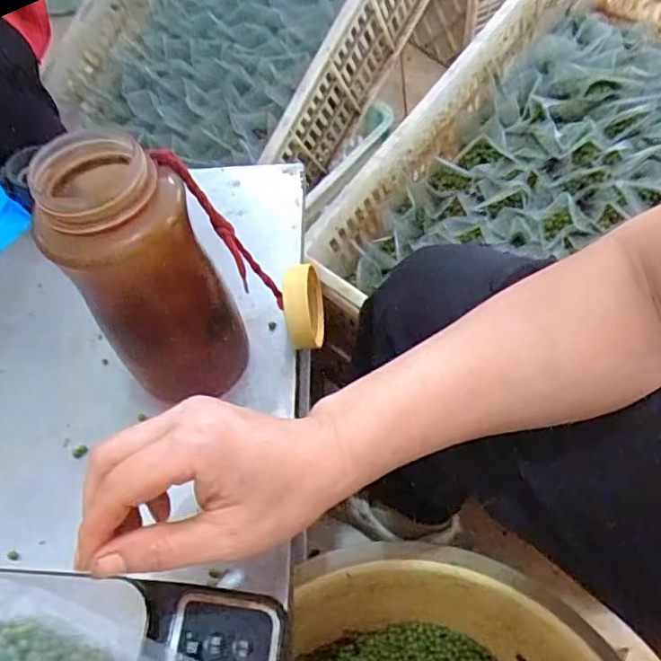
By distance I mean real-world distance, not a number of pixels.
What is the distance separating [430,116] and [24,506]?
25.01 inches

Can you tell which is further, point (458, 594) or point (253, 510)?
point (458, 594)

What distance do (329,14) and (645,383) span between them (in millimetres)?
699

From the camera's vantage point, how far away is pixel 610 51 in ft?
2.587

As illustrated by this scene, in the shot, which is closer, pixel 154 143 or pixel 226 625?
pixel 226 625

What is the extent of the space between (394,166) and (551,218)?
206mm

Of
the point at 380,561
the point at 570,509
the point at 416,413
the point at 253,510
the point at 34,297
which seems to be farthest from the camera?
the point at 34,297

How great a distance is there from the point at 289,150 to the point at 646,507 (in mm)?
581

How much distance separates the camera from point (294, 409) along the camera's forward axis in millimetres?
450

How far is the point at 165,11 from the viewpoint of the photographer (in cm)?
86.1

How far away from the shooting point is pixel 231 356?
1.448ft

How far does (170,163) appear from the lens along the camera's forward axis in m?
0.346

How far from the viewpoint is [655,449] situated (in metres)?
0.384

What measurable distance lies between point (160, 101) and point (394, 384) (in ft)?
2.229

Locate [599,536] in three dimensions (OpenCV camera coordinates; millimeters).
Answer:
(179, 137, 397)

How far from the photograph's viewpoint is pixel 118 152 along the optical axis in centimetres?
33.8

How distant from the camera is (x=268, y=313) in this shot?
1.582 ft

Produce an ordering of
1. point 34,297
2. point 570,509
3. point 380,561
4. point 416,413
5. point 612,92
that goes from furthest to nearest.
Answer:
point 612,92 > point 34,297 > point 380,561 > point 570,509 > point 416,413

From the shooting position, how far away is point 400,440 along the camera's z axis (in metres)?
0.318

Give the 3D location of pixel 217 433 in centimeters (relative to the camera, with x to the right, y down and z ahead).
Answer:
(-5.3, 4.8, 27.8)

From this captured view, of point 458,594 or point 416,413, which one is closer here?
point 416,413

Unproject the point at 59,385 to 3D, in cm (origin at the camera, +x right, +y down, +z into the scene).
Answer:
(-21.5, 4.4, 47.3)

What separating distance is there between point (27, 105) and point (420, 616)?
0.728 m
